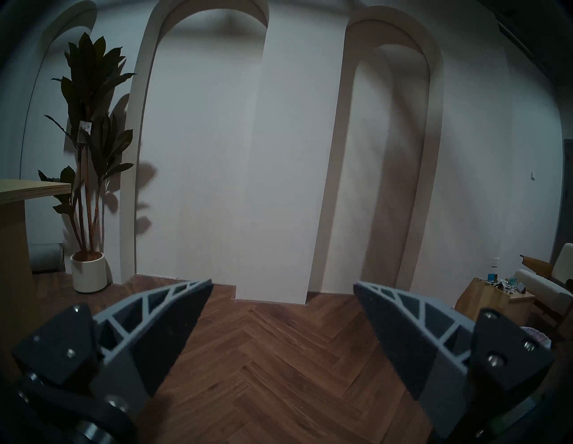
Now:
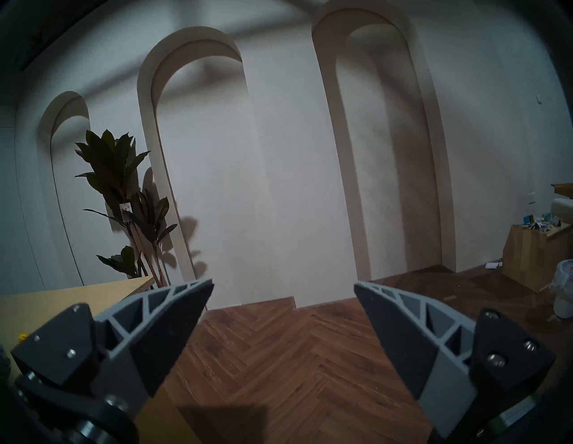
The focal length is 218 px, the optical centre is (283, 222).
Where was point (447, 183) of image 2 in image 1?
[422, 219]
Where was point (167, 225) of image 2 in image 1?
[122, 161]
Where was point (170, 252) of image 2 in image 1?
[115, 194]
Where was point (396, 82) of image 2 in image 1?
[406, 108]
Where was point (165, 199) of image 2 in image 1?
[129, 131]
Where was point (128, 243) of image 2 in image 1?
[74, 166]
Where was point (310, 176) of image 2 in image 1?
[295, 164]
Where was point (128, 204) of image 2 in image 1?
[89, 124]
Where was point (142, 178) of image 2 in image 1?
[115, 102]
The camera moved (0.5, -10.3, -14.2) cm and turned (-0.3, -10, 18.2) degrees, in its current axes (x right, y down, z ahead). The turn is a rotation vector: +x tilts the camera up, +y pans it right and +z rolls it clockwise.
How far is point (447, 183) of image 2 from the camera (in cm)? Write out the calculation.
Match in image 1: (422, 219)
Lens distortion: too large to triangulate
Depth ≈ 147.1 cm
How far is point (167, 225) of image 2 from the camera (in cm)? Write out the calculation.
Match in image 1: (122, 161)
Lens distortion: too large to triangulate
Depth ≈ 158.8 cm
